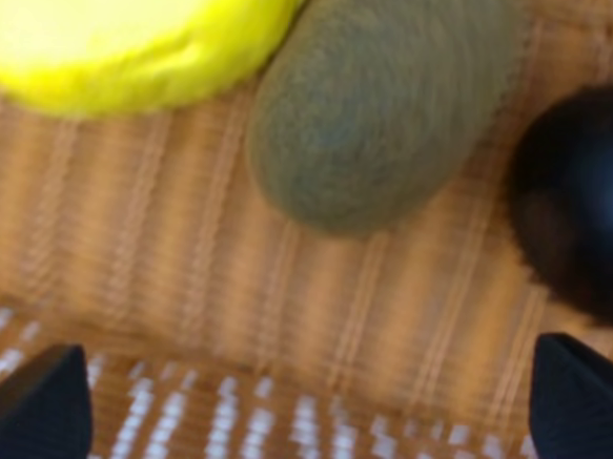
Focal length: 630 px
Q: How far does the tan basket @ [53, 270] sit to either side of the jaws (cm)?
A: The arm's lateral step to align the jaws with the tan basket @ [53, 270] is 8.3 cm left.
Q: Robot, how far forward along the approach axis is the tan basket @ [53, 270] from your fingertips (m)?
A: In the pointing direction, the distance still to close between the jaws and the tan basket @ [53, 270] is 0.092 m.
